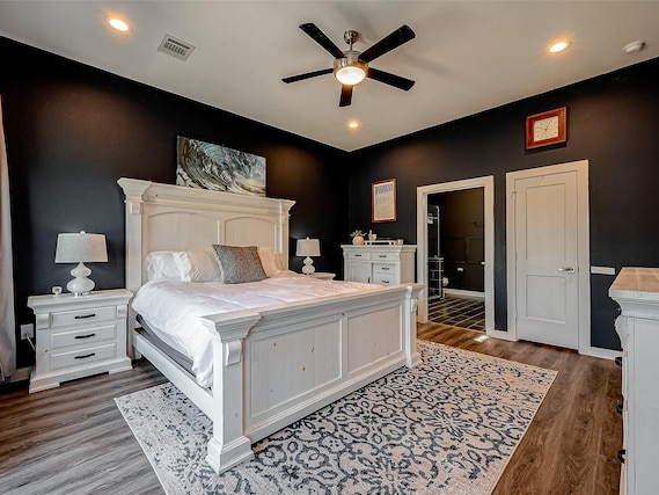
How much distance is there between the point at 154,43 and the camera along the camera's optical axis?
8.58ft

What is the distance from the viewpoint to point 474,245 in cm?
711

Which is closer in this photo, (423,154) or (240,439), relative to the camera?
(240,439)

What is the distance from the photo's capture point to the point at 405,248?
4540mm

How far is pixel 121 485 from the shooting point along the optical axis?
1475 millimetres

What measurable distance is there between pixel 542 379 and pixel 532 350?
0.86 meters

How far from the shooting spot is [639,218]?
3053mm

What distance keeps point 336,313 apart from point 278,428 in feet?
2.62

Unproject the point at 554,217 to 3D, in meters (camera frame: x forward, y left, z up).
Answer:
(3.54, -2.52, 0.34)

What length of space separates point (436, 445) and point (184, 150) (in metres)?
3.68

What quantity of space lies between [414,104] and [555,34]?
4.91 ft

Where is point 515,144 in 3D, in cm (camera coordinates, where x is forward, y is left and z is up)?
(382, -226, 125)

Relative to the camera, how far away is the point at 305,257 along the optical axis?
493 centimetres

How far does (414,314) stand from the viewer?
289 centimetres

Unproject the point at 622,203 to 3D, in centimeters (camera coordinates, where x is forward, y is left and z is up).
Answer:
(314, -290, 44)

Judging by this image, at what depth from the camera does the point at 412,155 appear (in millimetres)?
4852

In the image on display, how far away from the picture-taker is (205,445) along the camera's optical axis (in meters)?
1.77

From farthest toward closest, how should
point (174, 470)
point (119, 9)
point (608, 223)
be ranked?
point (608, 223) > point (119, 9) > point (174, 470)

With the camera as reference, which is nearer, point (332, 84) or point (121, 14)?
point (121, 14)

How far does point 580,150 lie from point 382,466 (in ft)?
12.1

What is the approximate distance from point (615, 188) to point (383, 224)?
287 cm

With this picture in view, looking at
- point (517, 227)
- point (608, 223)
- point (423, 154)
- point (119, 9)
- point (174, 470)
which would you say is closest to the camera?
point (174, 470)
